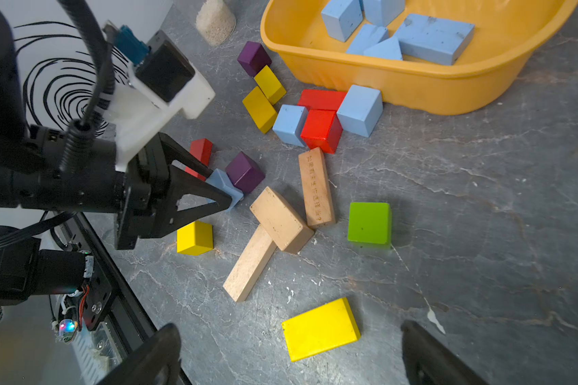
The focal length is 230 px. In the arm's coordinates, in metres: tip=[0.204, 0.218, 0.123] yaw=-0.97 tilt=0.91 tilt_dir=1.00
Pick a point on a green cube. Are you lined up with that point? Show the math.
Green cube: at (370, 216)
Spot straight below the gripper: (348, 314)
Error right in the image ~ 0.027 m
Error up in the image ~ 0.068 m
Image right, in the arm's axes = (cos(yaw), sin(yaw)) = (cos(-0.97), sin(-0.97)) = (0.565, -0.825)
Image up, in the arm's axes = (-sin(yaw), cos(yaw)) = (0.825, 0.565)
Move = error right * image right + error up * image up = 0.027 * (0.565, -0.825) + 0.068 * (0.825, 0.565) = (0.071, 0.016) m
Goal = tip + move = (0.204, 0.218) + (0.071, 0.016) = (0.275, 0.234) m
Length of the move = sqrt(0.071**2 + 0.016**2) = 0.073 m
Lined up (within 0.02 m)? 0.073 >= 0.02, so no
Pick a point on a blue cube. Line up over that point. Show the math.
Blue cube: at (361, 108)
Spot straight below the gripper: (348, 314)
Error right in the image ~ 0.030 m
Error up in the image ~ 0.161 m
Image right, in the arm's axes = (cos(yaw), sin(yaw)) = (cos(-0.97), sin(-0.97)) = (0.565, -0.825)
Image up, in the arm's axes = (-sin(yaw), cos(yaw)) = (0.825, 0.565)
Move = error right * image right + error up * image up = 0.030 * (0.565, -0.825) + 0.161 * (0.825, 0.565) = (0.150, 0.066) m
Goal = tip + move = (0.204, 0.218) + (0.150, 0.066) = (0.354, 0.284) m
Length of the move = sqrt(0.150**2 + 0.066**2) = 0.164 m
Already lined up (within 0.02 m)? 0.164 >= 0.02, so no
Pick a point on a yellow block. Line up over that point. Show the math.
Yellow block: at (322, 329)
Spot straight below the gripper: (348, 314)
Error right in the image ~ -0.022 m
Error up in the image ~ -0.011 m
Image right, in the arm's axes = (cos(yaw), sin(yaw)) = (cos(-0.97), sin(-0.97)) = (0.565, -0.825)
Image up, in the arm's axes = (-sin(yaw), cos(yaw)) = (0.825, 0.565)
Move = error right * image right + error up * image up = -0.022 * (0.565, -0.825) + (-0.011) * (0.825, 0.565) = (-0.022, 0.012) m
Goal = tip + move = (0.204, 0.218) + (-0.022, 0.012) = (0.182, 0.230) m
Length of the move = sqrt((-0.022)**2 + 0.012**2) = 0.025 m
Already lined up (within 0.02 m)? 0.025 >= 0.02, so no
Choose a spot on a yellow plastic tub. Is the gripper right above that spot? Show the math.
Yellow plastic tub: at (515, 24)
Spot straight below the gripper: (348, 314)
Error right in the image ~ 0.156 m
Error up in the image ~ 0.210 m
Image right, in the arm's axes = (cos(yaw), sin(yaw)) = (cos(-0.97), sin(-0.97)) = (0.565, -0.825)
Image up, in the arm's axes = (-sin(yaw), cos(yaw)) = (0.825, 0.565)
Move = error right * image right + error up * image up = 0.156 * (0.565, -0.825) + 0.210 * (0.825, 0.565) = (0.261, -0.010) m
Goal = tip + move = (0.204, 0.218) + (0.261, -0.010) = (0.465, 0.208) m
Length of the move = sqrt(0.261**2 + (-0.010)**2) = 0.261 m
Lined up (within 0.02 m)? 0.261 >= 0.02, so no
